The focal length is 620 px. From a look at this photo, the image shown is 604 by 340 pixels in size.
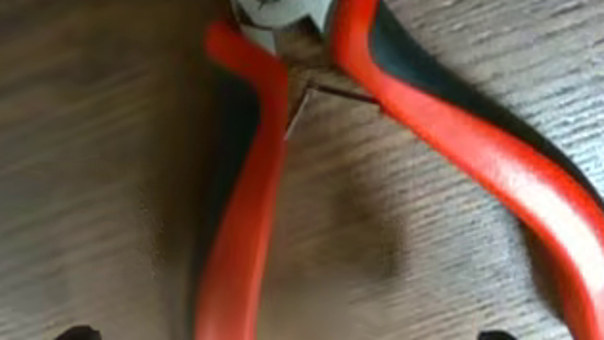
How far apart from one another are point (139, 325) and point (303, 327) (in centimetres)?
3.0

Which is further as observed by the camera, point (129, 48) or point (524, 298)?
point (524, 298)

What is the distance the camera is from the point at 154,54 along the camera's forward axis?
93 mm

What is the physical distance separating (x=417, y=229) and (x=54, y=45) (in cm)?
6.6

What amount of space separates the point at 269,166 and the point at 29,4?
0.042 m

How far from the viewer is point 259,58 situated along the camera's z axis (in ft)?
0.282

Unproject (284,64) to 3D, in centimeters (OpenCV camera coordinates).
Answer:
(-0.3, -1.6, 9.5)

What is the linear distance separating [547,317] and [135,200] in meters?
0.078

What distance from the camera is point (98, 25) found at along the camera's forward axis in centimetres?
9.0

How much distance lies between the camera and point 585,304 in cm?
10.5

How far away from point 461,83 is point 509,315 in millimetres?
47

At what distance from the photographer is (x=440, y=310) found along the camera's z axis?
0.116 m

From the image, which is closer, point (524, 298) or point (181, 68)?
point (181, 68)

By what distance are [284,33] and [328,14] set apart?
0.035 feet

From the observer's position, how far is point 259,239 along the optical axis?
97 millimetres

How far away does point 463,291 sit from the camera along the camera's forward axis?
0.115 metres

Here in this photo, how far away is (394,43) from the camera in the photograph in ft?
0.288

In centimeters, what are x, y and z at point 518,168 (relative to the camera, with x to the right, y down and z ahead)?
(3.3, 0.0, 9.5)

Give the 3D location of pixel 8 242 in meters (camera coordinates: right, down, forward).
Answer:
(-0.049, 0.012, 0.104)

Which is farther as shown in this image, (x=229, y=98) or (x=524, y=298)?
(x=524, y=298)

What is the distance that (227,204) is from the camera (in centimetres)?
9.6
